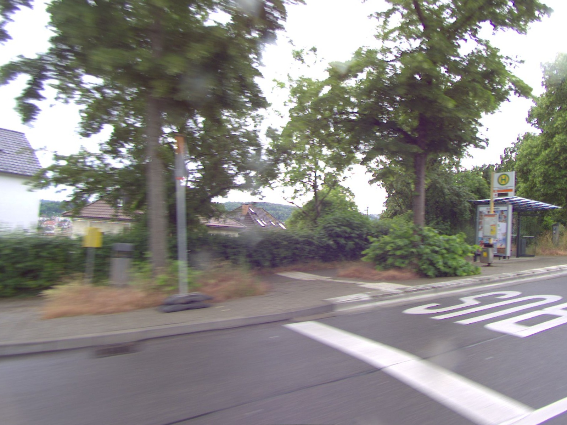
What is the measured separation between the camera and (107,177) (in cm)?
1166

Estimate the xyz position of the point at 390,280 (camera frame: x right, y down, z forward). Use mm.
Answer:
(2571, 1566, 8223)

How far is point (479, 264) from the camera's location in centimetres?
1189

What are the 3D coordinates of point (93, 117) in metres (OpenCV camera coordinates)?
(-6.23, -3.00, 11.86)

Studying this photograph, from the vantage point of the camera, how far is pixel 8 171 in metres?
20.6

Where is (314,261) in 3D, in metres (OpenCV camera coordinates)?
(1.19, 1.79, 13.14)

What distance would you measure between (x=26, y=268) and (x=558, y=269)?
16.1m

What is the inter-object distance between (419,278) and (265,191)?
547cm

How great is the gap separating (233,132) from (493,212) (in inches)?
390

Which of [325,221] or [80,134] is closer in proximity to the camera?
[80,134]

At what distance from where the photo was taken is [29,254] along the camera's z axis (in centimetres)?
921

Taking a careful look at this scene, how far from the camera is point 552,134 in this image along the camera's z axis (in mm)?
17956

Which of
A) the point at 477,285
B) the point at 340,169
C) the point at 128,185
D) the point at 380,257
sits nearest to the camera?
the point at 477,285

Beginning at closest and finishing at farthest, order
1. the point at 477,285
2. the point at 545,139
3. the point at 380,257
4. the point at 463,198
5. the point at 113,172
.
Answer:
1. the point at 477,285
2. the point at 380,257
3. the point at 113,172
4. the point at 463,198
5. the point at 545,139

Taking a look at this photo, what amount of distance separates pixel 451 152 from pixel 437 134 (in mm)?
878

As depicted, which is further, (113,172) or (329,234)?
(329,234)

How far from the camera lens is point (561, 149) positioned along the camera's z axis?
17643mm

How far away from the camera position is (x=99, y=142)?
12.9 m

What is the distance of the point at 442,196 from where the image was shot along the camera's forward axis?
19.7 metres

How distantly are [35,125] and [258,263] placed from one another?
717 centimetres

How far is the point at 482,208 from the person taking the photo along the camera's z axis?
14533mm

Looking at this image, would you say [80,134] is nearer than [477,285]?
No

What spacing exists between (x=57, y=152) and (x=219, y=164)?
5.32m
